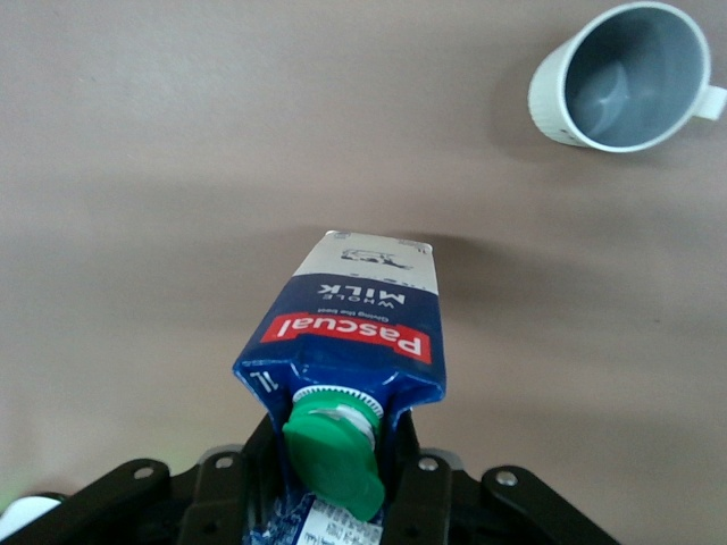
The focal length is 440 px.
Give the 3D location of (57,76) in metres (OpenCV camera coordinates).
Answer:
(-0.279, -0.181, 0.393)

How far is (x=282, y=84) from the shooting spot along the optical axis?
14.59 inches

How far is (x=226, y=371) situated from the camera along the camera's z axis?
0.465m

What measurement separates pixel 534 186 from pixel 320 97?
195 millimetres

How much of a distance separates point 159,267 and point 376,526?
1.261 feet

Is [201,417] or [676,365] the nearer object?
[676,365]

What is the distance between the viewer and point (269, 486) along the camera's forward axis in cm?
13.0

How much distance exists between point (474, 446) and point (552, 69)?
0.354 metres

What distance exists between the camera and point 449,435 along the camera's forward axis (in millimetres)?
454

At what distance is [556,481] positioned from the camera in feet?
1.491

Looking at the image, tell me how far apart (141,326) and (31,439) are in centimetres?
23.5

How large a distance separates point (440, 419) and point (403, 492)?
14.48 inches

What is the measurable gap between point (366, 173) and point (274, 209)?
92 mm

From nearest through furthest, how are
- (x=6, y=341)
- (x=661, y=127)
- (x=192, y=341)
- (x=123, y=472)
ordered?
(x=123, y=472) < (x=661, y=127) < (x=192, y=341) < (x=6, y=341)

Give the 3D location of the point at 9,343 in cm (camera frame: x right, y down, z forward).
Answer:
(-40.2, 7.4, 49.1)

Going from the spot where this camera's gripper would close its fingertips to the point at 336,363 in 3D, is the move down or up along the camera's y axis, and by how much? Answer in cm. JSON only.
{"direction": "up", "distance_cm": 3.7}

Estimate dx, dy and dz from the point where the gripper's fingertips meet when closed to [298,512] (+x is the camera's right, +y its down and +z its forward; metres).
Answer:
(-0.010, 0.007, -0.035)

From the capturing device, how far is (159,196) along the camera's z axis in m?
0.415

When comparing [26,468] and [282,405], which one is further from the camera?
[26,468]

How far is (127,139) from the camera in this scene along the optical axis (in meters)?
0.402

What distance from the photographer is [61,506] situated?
9.7 centimetres

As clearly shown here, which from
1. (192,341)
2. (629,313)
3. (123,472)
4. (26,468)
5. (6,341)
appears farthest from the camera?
(26,468)

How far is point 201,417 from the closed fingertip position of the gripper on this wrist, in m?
0.379

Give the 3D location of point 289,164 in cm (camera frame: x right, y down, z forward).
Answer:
(-6.9, -10.1, 39.0)

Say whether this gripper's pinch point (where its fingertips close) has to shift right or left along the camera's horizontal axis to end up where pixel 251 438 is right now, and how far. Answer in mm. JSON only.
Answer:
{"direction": "left", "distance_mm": 25}

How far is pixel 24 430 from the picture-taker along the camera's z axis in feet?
1.733
